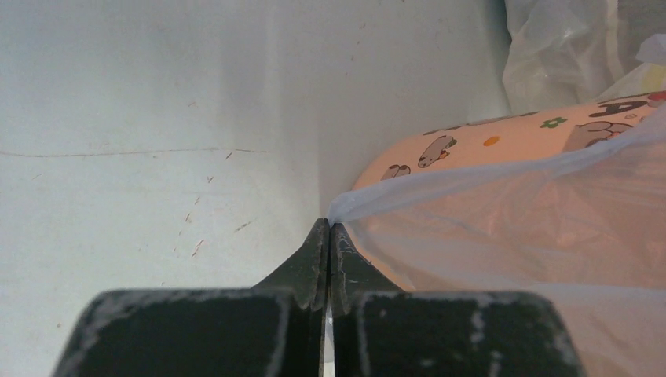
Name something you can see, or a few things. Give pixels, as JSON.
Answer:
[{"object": "printed bin wall", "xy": [472, 145]}, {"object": "film", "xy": [503, 228]}]

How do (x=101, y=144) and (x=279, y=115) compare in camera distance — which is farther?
(x=279, y=115)

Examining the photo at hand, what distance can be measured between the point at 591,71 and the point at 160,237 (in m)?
0.431

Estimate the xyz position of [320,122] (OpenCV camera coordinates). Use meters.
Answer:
(-0.011, -0.051, 0.256)

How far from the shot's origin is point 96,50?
0.173 metres

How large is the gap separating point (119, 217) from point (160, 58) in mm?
92

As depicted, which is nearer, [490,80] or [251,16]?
[251,16]

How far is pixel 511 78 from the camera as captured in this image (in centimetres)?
38.6

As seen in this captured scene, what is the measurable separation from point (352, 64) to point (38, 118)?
20.3 centimetres

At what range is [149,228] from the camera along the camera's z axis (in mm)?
191

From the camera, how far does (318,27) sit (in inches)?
9.87

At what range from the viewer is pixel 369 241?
0.193 meters

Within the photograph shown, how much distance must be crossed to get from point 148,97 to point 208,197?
6.6 centimetres

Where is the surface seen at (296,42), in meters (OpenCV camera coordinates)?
(-0.027, -0.105, 0.241)

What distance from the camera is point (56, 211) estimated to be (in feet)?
0.546

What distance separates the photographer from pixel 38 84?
160 millimetres

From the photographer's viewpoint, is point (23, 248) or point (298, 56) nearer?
point (23, 248)

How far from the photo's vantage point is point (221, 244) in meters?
0.216
